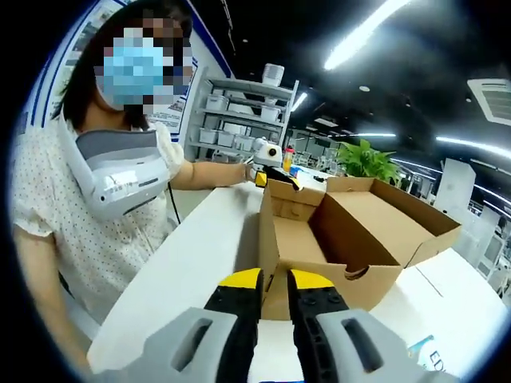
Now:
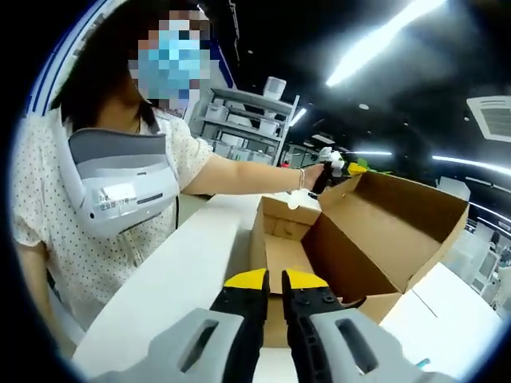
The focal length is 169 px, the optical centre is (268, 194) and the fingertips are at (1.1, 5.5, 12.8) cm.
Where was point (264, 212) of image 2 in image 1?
[271, 195]
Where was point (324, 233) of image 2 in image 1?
[329, 213]
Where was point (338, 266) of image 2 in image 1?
[344, 242]
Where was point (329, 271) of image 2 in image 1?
[335, 247]
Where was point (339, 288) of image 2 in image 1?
[344, 260]
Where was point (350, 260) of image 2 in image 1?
[353, 237]
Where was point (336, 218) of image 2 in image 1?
[340, 198]
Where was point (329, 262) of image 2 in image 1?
[334, 239]
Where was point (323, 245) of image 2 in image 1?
[329, 224]
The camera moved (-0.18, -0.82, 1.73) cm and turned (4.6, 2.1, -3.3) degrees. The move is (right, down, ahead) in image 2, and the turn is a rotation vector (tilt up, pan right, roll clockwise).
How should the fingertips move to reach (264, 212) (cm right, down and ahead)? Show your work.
In image 1: (271, 195)
Lens distortion: small
Without the rotation = (271, 195) rotated by (-4.6, -2.1, 3.3) degrees = (264, 209)
Shift in y = 209 − 212 = -3 px, too small to triangulate
Depth by eye ≈ 39.3 cm
Right of the camera = (x − centre x) × depth ÷ focal length = (264 − 268) × 39.3 ÷ 169 = -0.9 cm
Down from the camera = (y − centre y) × depth ÷ focal length = (212 − 194) × 39.3 ÷ 169 = 4.2 cm
From the fingertips = (right, down, depth) − fingertips = (-0.9, 4.2, 39.3) − (1.1, 5.5, 12.8) = (-2.0, -1.3, 26.5) cm
Between the fingers? no
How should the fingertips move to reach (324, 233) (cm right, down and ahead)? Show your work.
In image 1: (329, 213)
Lens distortion: small
Without the rotation = (329, 213) rotated by (-4.6, -2.1, 3.3) degrees = (321, 230)
Shift in x = 321 − 324 = -3 px, too small to triangulate
Depth by eye ≈ 34.0 cm
Right of the camera ≈ 11.9 cm
Down from the camera ≈ 8.3 cm
From the fingertips = (right, down, depth) − fingertips = (11.9, 8.3, 34.0) − (1.1, 5.5, 12.8) = (10.8, 2.8, 21.2) cm
Between the fingers? no
